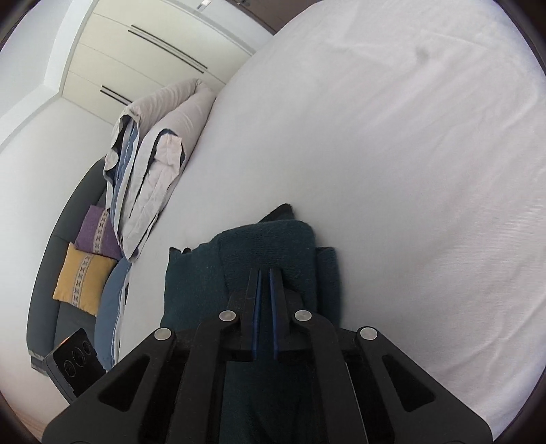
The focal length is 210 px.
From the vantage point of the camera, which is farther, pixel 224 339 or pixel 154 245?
pixel 154 245

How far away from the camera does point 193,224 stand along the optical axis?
34.4 centimetres

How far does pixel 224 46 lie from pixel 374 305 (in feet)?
7.62

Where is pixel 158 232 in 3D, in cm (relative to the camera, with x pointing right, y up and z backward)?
(-32.2, -4.0, -57.1)

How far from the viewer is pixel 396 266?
0.09m

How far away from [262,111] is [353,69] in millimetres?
168

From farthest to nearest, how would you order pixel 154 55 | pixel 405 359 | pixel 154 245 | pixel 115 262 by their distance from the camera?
pixel 154 55, pixel 115 262, pixel 154 245, pixel 405 359

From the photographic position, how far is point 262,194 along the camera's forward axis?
0.708ft

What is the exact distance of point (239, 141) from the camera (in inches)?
12.83

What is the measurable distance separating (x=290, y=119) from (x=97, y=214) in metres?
1.57

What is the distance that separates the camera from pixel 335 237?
0.13 metres

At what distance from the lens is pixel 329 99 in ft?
0.61

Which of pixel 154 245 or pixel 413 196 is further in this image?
pixel 154 245

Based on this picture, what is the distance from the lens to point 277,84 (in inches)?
12.23

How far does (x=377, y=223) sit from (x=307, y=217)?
0.06 meters

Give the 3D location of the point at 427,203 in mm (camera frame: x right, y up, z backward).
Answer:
(88, 9, -89)

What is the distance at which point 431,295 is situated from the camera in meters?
0.07

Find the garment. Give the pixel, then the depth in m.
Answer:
(253,253), 0.148 m
